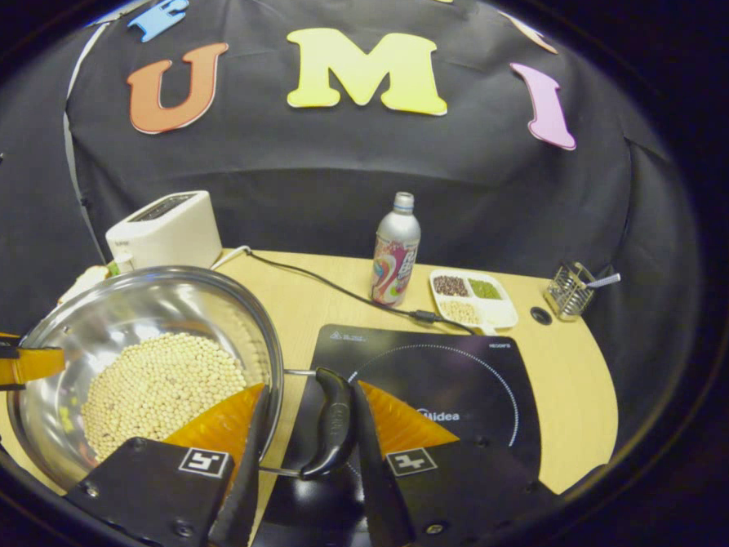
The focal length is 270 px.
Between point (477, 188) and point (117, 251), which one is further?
point (477, 188)

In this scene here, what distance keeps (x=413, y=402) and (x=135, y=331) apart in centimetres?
30.5

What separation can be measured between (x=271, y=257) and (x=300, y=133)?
13.19 inches

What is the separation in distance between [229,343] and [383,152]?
54.2 cm

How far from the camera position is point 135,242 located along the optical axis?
27.4cm

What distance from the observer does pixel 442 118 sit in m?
0.49

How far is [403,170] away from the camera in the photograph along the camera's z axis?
563 millimetres

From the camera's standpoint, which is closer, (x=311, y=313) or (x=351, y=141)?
(x=311, y=313)

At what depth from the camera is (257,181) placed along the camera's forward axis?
1.850 ft

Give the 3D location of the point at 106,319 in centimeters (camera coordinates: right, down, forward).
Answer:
(-26.1, 5.3, 16.9)

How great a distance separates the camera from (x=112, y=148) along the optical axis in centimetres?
40.3

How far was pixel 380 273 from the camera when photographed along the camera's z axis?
0.42 metres

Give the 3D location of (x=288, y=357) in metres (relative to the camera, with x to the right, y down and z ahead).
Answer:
(-0.097, 0.128, 0.324)

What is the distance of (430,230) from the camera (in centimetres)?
65.2

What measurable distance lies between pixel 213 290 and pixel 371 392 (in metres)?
0.17

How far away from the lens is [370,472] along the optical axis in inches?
2.50

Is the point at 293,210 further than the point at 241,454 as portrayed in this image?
Yes

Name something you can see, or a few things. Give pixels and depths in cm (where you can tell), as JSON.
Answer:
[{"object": "wire holder", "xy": [569, 291]}, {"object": "black induction cooktop", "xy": [459, 376], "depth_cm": 27.2}, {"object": "drink bottle", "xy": [395, 250], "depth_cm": 38.3}, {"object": "power cord", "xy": [338, 290]}, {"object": "pot", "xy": [140, 311], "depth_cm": 19.3}, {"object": "divided snack dish", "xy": [473, 299], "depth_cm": 45.7}]
